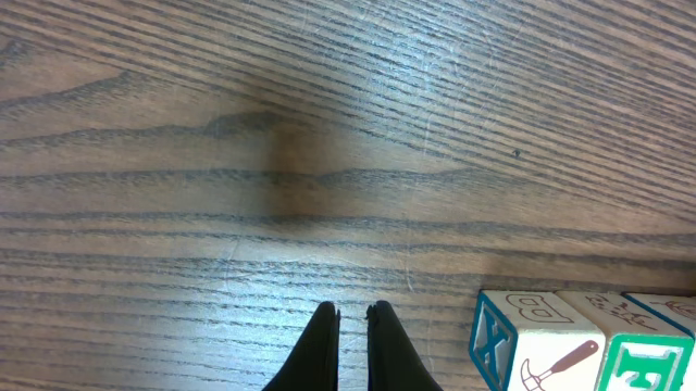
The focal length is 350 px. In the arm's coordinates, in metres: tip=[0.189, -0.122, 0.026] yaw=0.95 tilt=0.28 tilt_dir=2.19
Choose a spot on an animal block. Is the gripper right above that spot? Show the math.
Animal block: at (672, 308)
Going straight down, the gripper lands at: (337, 267)
Error right in the picture ≈ 0.125 m
Error up in the picture ≈ -0.014 m
Picture right, in the arm's axes = (cos(yaw), sin(yaw)) = (cos(0.95), sin(0.95)) = (0.582, 0.813)
Picture up, in the arm's axes = (-sin(yaw), cos(yaw)) = (-0.813, 0.582)
Move = error right × picture right + error up × picture up = 0.125 × (0.582, 0.813) + (-0.014) × (-0.813, 0.582) = (0.084, 0.093) m
Goal = tip + move = (0.189, -0.122) + (0.084, 0.093) = (0.273, -0.029) m
Length of the move = √(0.084² + 0.093²) = 0.125 m
Lined up (within 0.02 m)? 0.125 ≥ 0.02, so no
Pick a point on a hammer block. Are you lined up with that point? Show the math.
Hammer block: at (535, 342)
Going straight down, the gripper lands at: (337, 267)
Error right in the picture ≈ 0.061 m
Error up in the picture ≈ -0.014 m
Picture right, in the arm's axes = (cos(yaw), sin(yaw)) = (cos(0.95), sin(0.95)) = (0.582, 0.813)
Picture up, in the arm's axes = (-sin(yaw), cos(yaw)) = (-0.813, 0.582)
Move = error right × picture right + error up × picture up = 0.061 × (0.582, 0.813) + (-0.014) × (-0.813, 0.582) = (0.047, 0.041) m
Goal = tip + move = (0.189, -0.122) + (0.047, 0.041) = (0.236, -0.081) m
Length of the move = √(0.047² + 0.041²) = 0.062 m
Lined up (within 0.02 m)? 0.062 ≥ 0.02, so no
